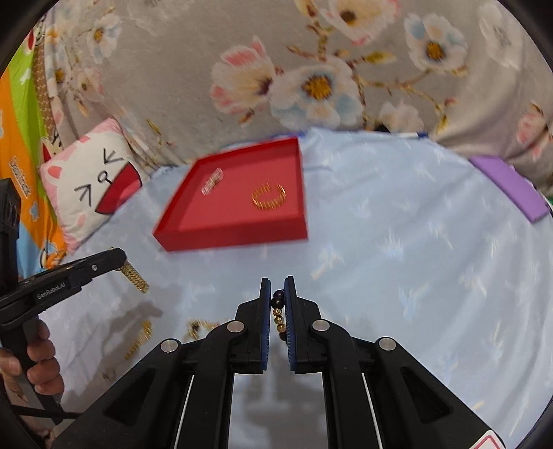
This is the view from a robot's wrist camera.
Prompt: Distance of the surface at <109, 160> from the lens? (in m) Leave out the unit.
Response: 0.476

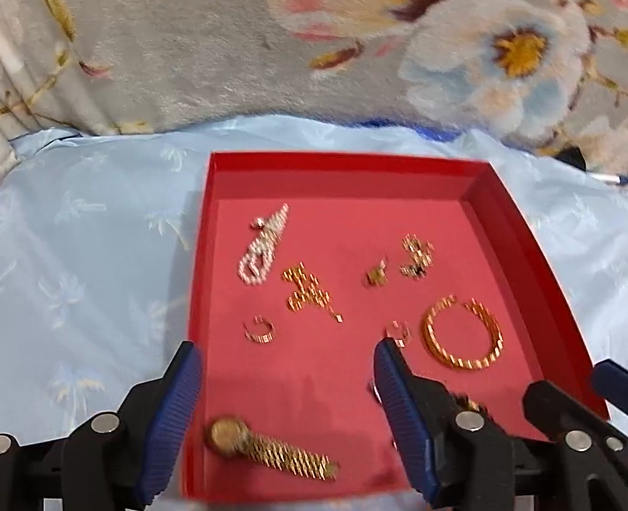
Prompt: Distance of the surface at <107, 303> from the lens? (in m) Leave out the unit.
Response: 0.243

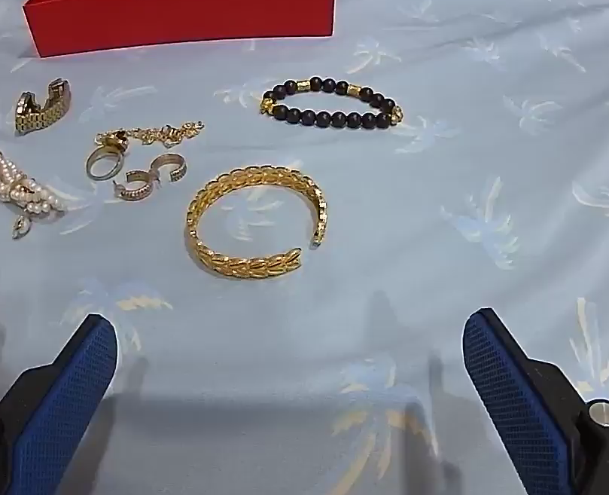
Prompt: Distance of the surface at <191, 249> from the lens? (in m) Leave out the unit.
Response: 0.184

